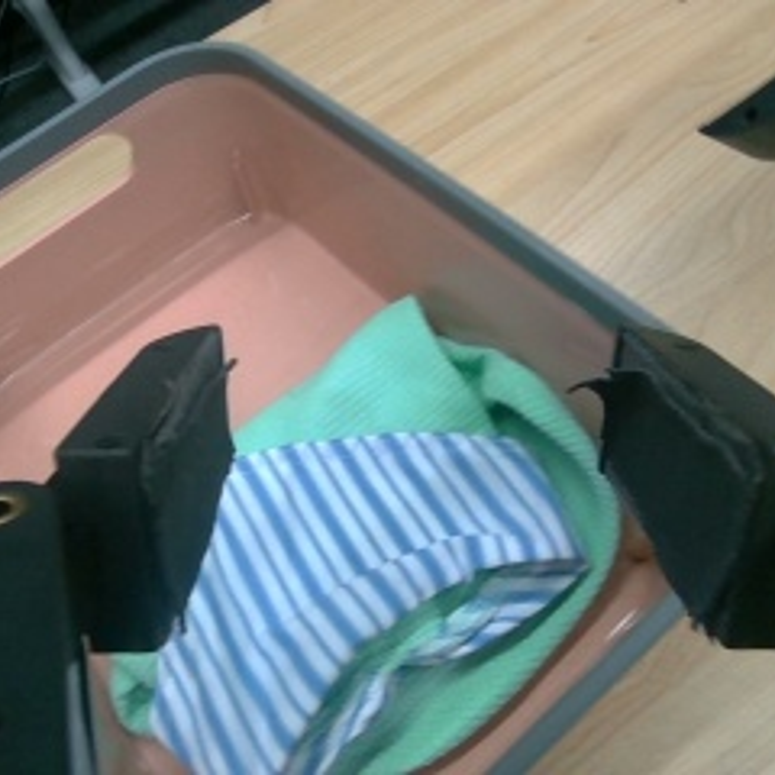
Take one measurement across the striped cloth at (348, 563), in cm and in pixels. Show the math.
Physical size: about 13.7 cm
Opposite edges: (153, 709), (511, 443)
Size in pixels = sqrt((511 - 153)^2 + (709 - 443)^2) = 446 px
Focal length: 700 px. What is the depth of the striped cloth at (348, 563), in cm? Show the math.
Depth = focal length * physical size / size in pixels = 700 * 13.7 / 446 = 21.5 cm
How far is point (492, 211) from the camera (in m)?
0.204
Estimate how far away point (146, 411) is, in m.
0.082
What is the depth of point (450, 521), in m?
0.225
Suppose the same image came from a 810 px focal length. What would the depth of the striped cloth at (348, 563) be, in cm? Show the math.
Depth = focal length * physical size / size in pixels = 810 * 13.7 / 446 = 24.9 cm
